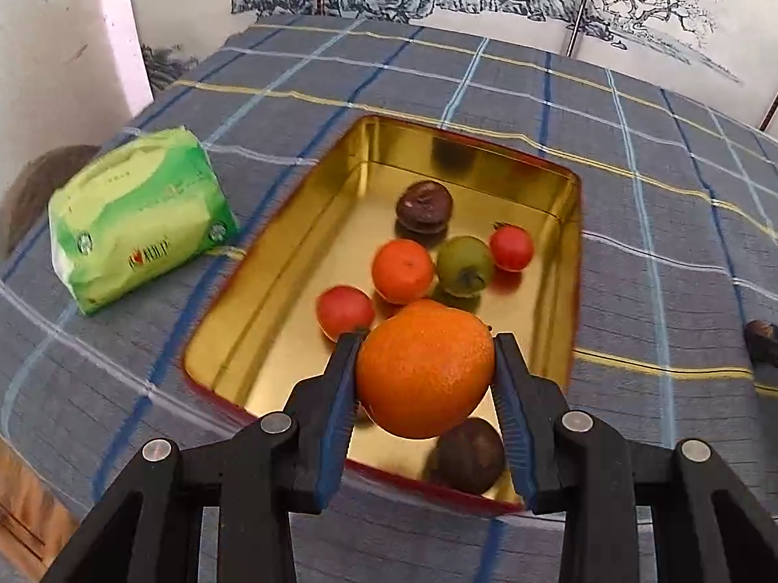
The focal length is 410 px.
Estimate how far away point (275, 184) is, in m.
0.317
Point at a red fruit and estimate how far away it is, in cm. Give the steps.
Position in the image: (344, 308)
Opposite edges: (316, 317), (372, 304)
Size in pixels = sqrt((372 - 316)^2 + (317 - 304)^2) = 57 px
Real size: about 3.2 cm
Depth = focal length * real size / size in pixels = 410 * 3.2 / 57 = 23.0 cm
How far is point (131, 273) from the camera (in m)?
0.213
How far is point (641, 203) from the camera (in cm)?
35.8
